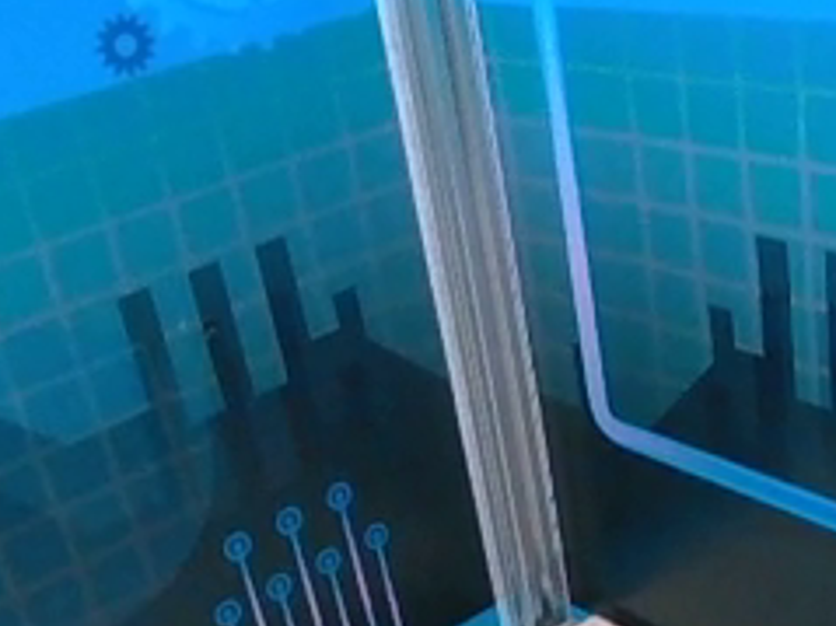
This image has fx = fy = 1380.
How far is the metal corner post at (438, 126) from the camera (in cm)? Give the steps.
True size: about 5.4 cm
Opposite edges: (402, 133), (492, 116)
Apparent size = sqrt((492 - 402)^2 + (133 - 116)^2) = 92 px
Depth = focal length * true size / apparent size = 1380 * 5.4 / 92 = 81.0 cm
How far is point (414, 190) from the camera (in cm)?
82.9
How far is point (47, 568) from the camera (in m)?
0.753
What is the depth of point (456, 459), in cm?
91.6
